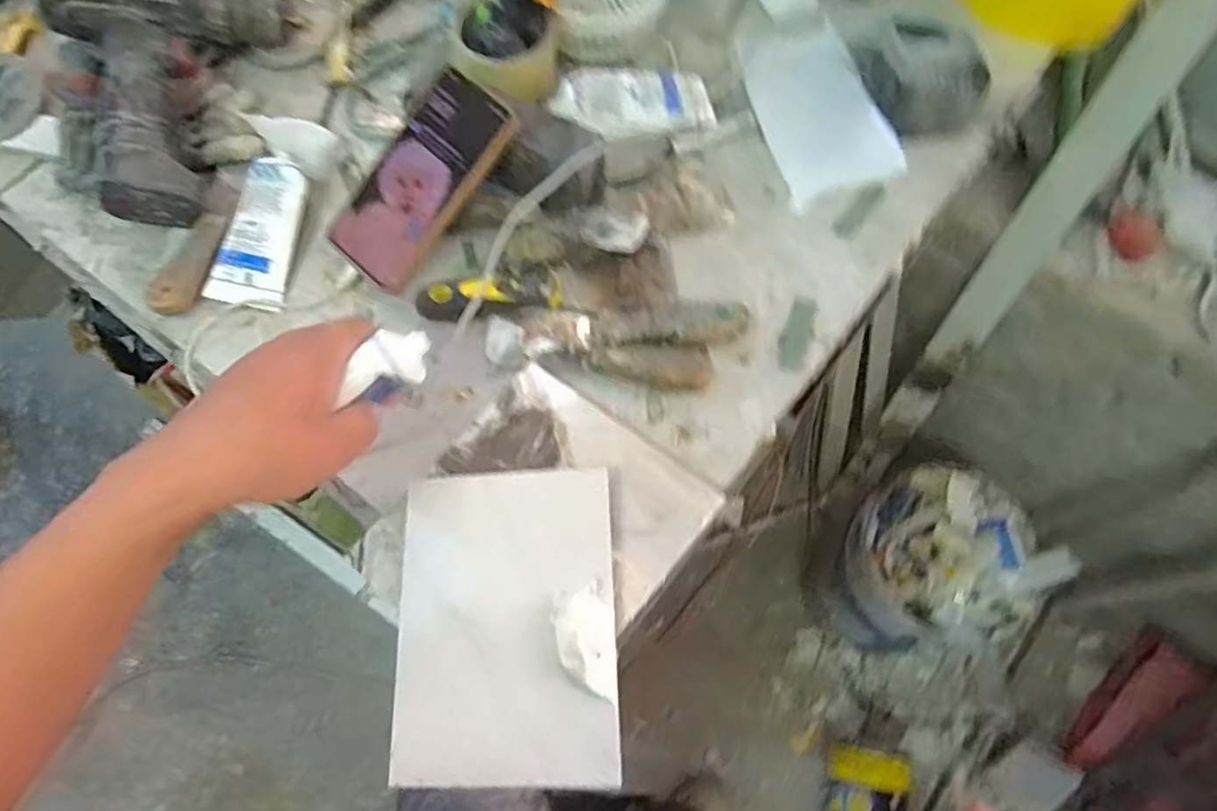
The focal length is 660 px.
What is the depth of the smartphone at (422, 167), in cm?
49.8
